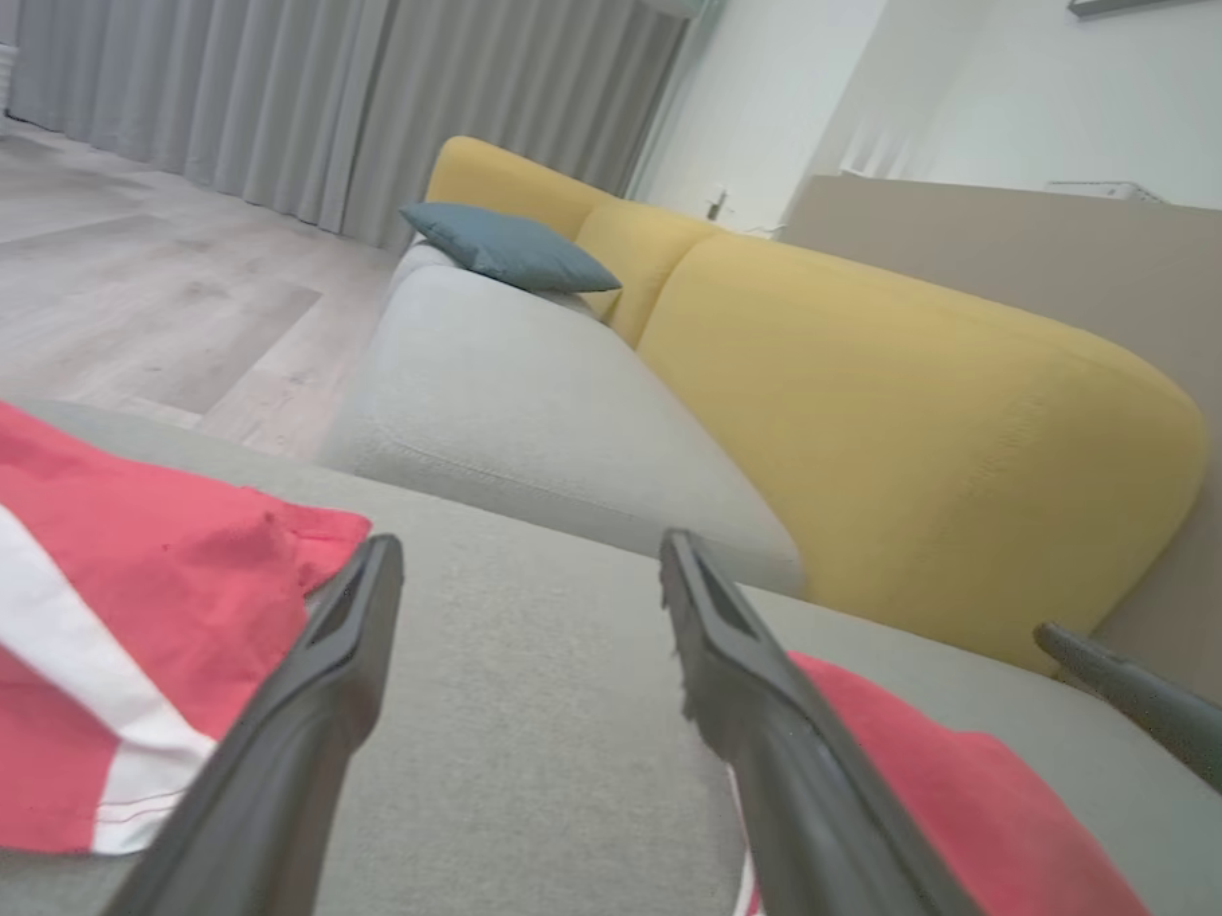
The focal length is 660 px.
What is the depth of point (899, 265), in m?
1.330
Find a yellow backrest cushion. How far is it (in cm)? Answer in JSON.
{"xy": [964, 445], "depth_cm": 67.2}
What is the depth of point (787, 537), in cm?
80.6
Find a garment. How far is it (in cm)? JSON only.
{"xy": [93, 576], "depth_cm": 23.4}
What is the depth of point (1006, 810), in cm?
26.8
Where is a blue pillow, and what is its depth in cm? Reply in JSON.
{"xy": [505, 247], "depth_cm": 165.5}
